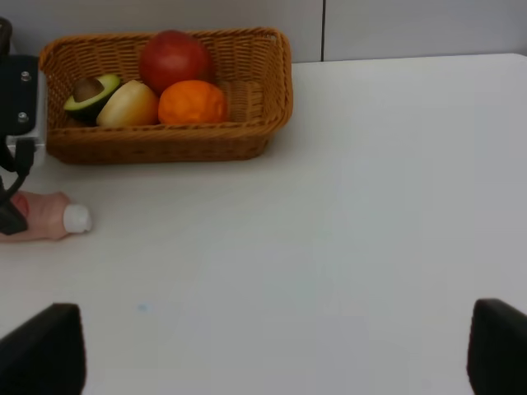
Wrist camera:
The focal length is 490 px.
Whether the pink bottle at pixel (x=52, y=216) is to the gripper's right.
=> nope
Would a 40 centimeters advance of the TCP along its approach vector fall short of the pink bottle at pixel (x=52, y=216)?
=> nope
